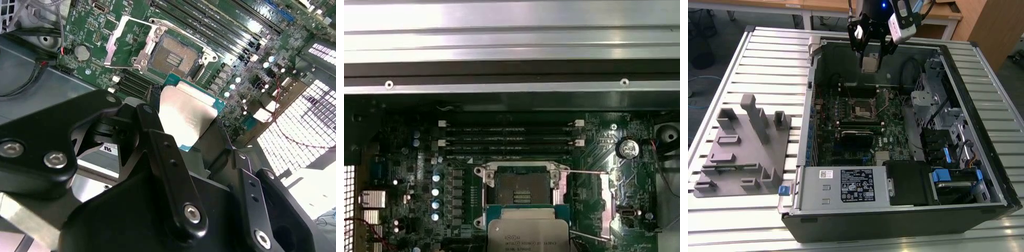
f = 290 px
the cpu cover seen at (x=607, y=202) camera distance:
31 centimetres
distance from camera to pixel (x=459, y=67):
17 centimetres
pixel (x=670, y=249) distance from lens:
31 centimetres
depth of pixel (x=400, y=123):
32 centimetres
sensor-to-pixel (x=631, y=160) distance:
31 centimetres
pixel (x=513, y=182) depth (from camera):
31 centimetres
